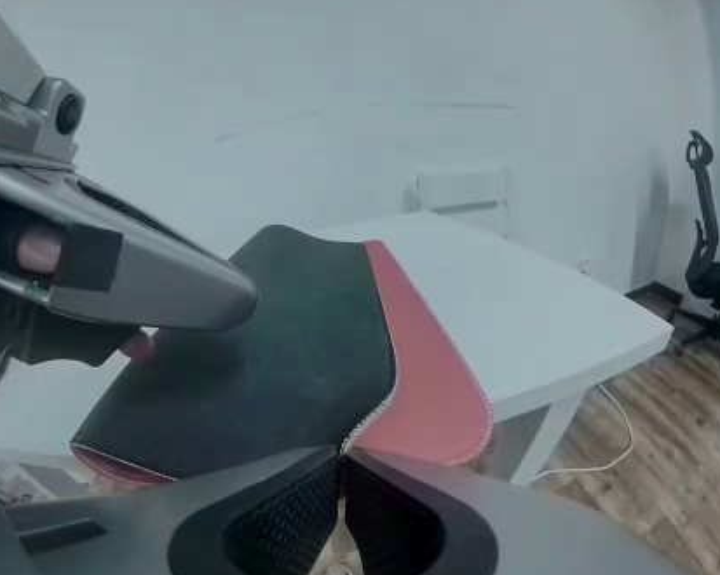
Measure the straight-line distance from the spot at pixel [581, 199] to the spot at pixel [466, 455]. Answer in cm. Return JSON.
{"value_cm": 140.5}
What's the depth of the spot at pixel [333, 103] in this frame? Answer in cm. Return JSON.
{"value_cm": 70.1}
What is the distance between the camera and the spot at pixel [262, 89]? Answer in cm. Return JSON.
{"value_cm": 64.4}
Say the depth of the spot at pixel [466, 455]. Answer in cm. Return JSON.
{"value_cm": 10.2}
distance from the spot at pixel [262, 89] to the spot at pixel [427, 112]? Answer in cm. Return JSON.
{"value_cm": 50.0}
